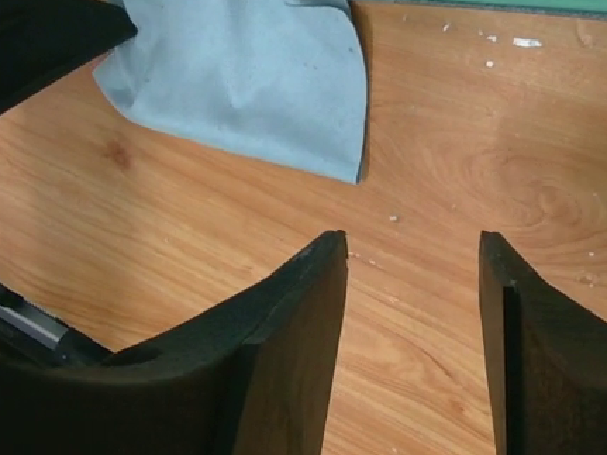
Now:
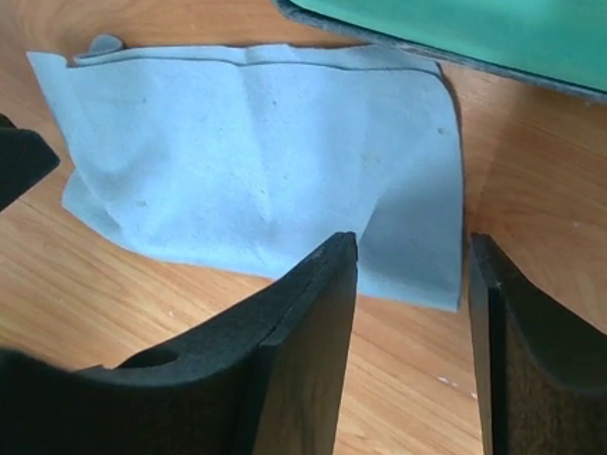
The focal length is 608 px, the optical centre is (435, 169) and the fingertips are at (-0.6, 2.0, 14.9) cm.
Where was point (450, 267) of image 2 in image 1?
[355, 149]
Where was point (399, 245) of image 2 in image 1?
[324, 133]
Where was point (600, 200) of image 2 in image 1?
[424, 86]
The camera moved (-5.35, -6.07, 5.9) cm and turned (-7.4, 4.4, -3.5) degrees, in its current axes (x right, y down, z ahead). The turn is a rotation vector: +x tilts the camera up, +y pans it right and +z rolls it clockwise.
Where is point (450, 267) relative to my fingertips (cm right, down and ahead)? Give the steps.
In image 1: (355, 149)
Lens distortion: small
Without the rotation = (355, 149) rotated by (7.4, -4.4, 3.5) degrees = (309, 62)
Parallax in y = 62 - 267 = -205 px
Pixels from centre = 62 - 169 = -107 px
Depth = (focal length * move down - pixels from centre * move ahead) / parallax = (608 * (-6.07) - (-107) * 5.9) / (-205) = (-3690.56 - (-631.3)) / (-205) = -3059.26 / (-205) = 14.9 cm
Right of the camera = (x - centre x) * depth / focal length = (450 - 435) * 14.9 / 608 = 0.4 cm
Down from the camera = (y - centre y) * depth / focal length = (267 - 169) * 14.9 / 608 = 2.4 cm
Offset = (right, down, depth) - fingertips = (0.4, 2.4, 14.9) - (-0.6, 2.0, 14.9) = (1.0, 0.4, 0.0) cm
Is that point where the fingertips would close? yes
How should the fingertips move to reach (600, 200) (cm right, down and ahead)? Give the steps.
In image 1: (424, 86)
Lens distortion: small
Without the rotation = (424, 86) rotated by (7.4, -4.4, 3.5) degrees = (384, 2)
Parallax in x = 384 - 600 = -216 px
Pixels from centre = 384 - 435 = -51 px
Depth = (focal length * move right - pixels from centre * move ahead) / parallax = (608 * (-5.35) - (-51) * 5.9) / (-216) = (-3252.8 - (-300.9)) / (-216) = -2951.9 / (-216) = 13.7 cm
Right of the camera = (x - centre x) * depth / focal length = (600 - 435) * 13.7 / 608 = 3.7 cm
Down from the camera = (y - centre y) * depth / focal length = (200 - 169) * 13.7 / 608 = 0.7 cm
Offset = (right, down, depth) - fingertips = (3.7, 0.7, 13.7) - (-0.6, 2.0, 14.9) = (4.3, -1.3, -1.2) cm
Is that point where the fingertips would close? maybe
